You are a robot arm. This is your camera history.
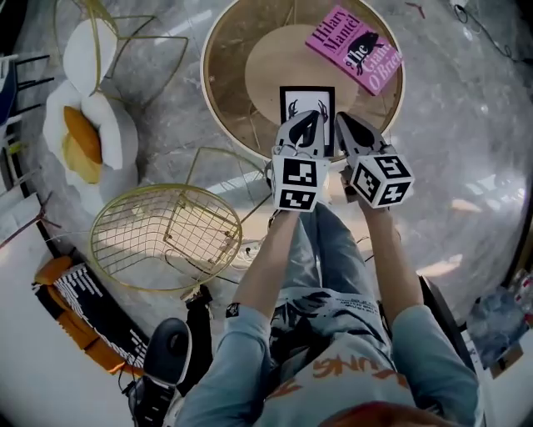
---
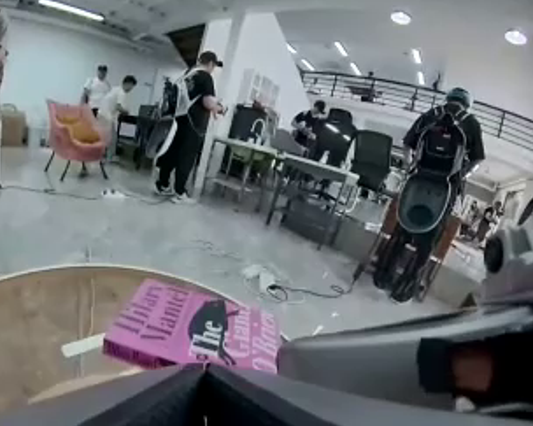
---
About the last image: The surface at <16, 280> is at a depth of 11.9 inches.
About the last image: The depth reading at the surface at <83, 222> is 59.2 inches.
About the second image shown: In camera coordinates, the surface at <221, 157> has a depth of 128.9 inches.
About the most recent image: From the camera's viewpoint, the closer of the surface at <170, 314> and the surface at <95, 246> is the surface at <170, 314>.
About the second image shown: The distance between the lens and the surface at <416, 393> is 2.8 inches.
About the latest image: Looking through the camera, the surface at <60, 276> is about 14.6 inches away.
